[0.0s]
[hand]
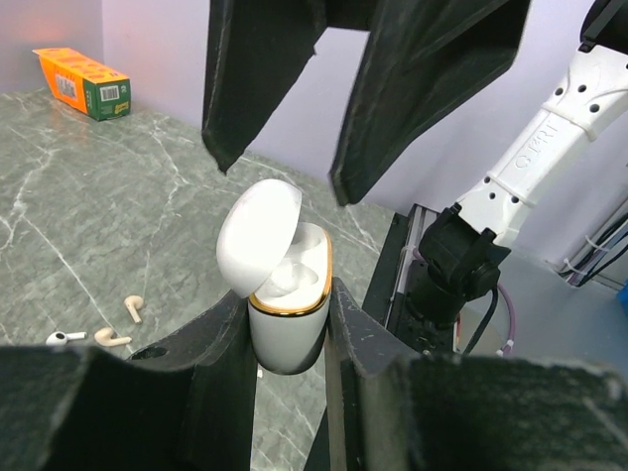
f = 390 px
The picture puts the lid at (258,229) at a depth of 0.10m.
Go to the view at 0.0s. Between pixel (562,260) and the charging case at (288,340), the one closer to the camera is the charging case at (288,340).
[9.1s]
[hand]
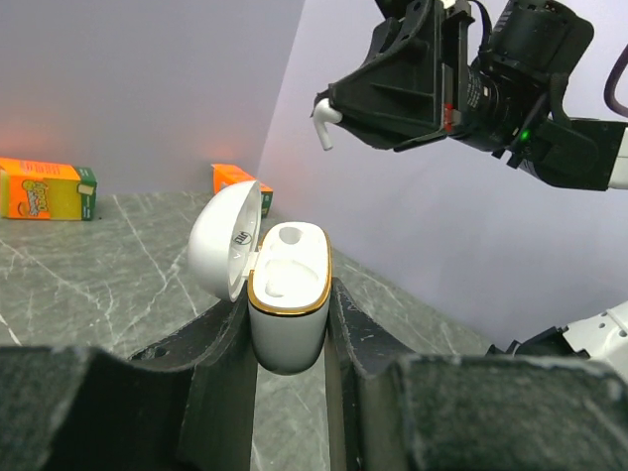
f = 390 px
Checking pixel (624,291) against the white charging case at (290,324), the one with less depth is the white charging case at (290,324).
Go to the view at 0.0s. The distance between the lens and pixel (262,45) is 0.12m.
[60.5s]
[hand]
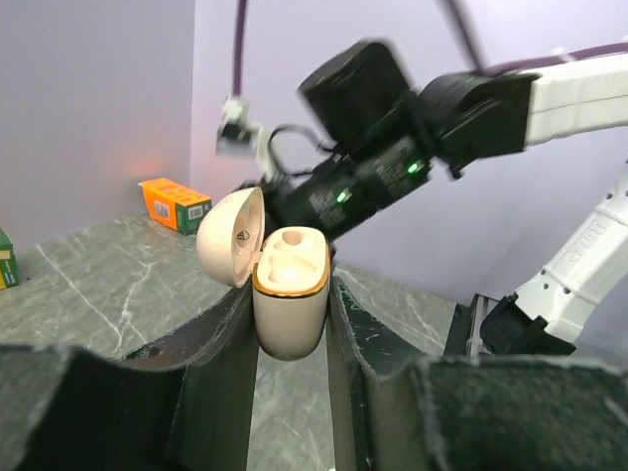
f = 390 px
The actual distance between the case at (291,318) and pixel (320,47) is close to 0.72m.
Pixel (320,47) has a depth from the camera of 0.73m.
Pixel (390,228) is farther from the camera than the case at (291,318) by 0.68m.
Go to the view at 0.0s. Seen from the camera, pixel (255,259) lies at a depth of 0.10m.
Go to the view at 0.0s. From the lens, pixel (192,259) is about 0.48m away.
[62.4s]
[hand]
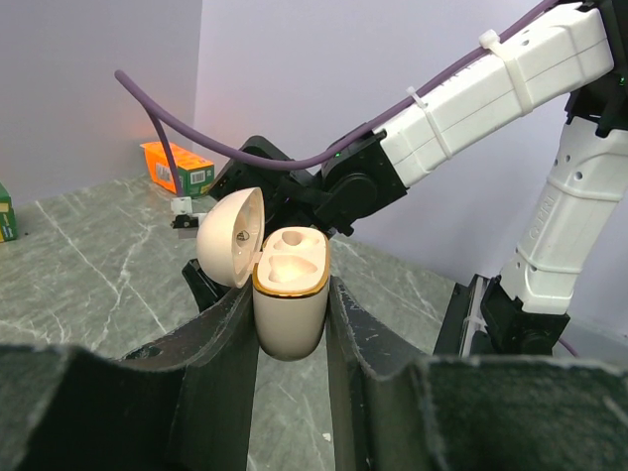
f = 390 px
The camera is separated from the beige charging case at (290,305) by 0.11m.
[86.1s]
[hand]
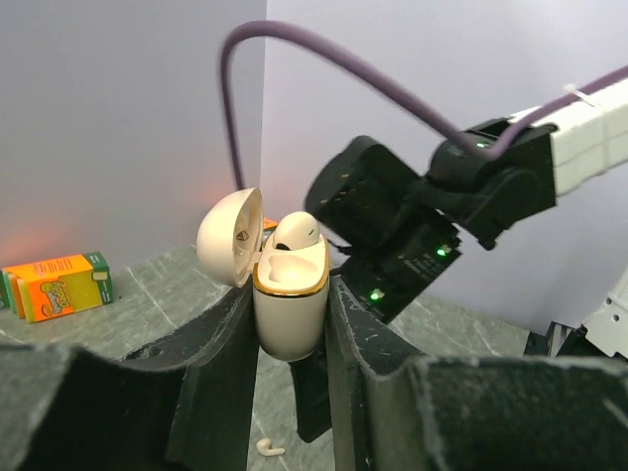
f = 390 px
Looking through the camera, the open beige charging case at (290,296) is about 0.11m away.
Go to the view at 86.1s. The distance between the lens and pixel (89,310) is 0.63m.
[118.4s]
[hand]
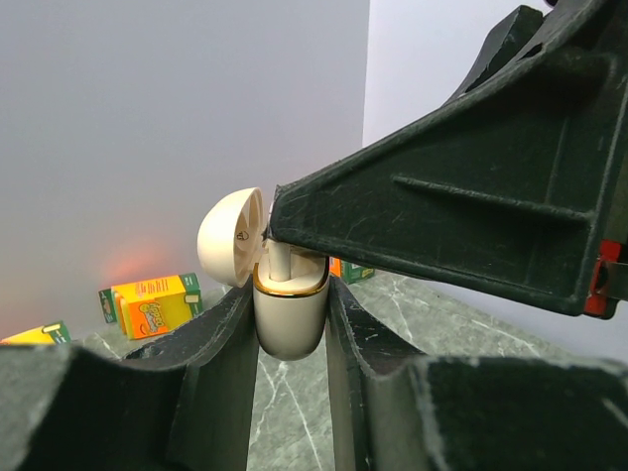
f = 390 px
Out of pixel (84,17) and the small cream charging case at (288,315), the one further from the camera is pixel (84,17).
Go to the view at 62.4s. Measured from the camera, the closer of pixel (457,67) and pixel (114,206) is pixel (457,67).
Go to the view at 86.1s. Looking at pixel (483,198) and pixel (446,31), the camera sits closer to pixel (483,198).
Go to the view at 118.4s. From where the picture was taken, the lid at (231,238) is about 0.11m away.
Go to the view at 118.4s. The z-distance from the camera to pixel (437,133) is 0.10m.
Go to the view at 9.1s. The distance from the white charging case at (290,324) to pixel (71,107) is 0.70m.
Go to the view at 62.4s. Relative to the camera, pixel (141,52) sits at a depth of 0.74m.
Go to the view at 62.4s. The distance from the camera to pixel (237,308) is 0.11m.
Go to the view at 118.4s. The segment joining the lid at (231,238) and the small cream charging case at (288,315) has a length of 0.03m.
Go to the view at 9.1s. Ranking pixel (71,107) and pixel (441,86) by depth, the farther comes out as pixel (71,107).
